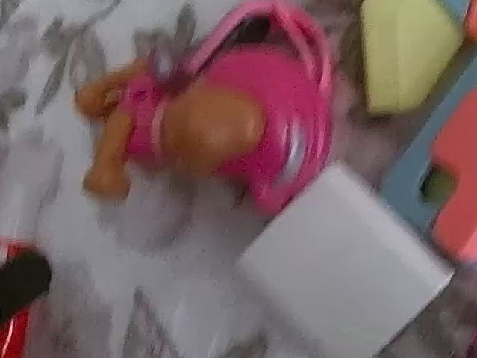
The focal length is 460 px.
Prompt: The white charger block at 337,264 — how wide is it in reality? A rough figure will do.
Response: It measures about 4 centimetres.

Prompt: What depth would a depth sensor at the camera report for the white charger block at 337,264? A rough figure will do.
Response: About 11 centimetres.

